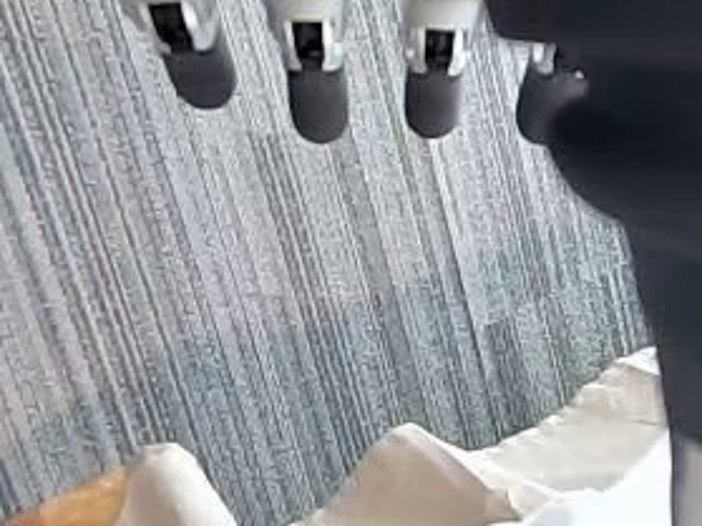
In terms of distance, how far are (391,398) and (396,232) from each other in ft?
0.576

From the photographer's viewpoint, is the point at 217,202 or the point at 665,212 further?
the point at 217,202

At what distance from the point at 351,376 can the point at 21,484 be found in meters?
0.306

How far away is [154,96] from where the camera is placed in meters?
0.677

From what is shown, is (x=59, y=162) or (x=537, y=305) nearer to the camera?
(x=59, y=162)

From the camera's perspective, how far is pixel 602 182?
0.198ft

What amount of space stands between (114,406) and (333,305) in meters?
0.219

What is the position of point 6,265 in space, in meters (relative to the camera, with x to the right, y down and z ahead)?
(-0.283, 0.001, 0.651)

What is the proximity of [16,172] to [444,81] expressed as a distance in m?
0.560

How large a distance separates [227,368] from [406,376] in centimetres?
19.1

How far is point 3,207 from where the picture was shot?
2.118ft

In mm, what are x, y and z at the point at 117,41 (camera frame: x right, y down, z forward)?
(-199, -190, 660)

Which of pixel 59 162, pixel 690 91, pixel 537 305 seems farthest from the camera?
pixel 537 305

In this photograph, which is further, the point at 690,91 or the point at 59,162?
the point at 59,162

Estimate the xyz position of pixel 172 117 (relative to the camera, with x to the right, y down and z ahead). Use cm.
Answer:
(-15.8, -13.0, 68.5)

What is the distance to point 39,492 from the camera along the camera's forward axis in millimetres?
683

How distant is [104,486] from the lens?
68.8cm

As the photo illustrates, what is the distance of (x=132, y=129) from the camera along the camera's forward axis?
0.670 m

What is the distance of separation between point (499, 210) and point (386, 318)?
0.174 metres

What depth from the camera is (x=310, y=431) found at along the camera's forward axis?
77.4cm

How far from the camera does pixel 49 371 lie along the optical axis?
674mm

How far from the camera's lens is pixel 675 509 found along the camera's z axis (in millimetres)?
71

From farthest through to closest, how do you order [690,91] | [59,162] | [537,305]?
[537,305]
[59,162]
[690,91]
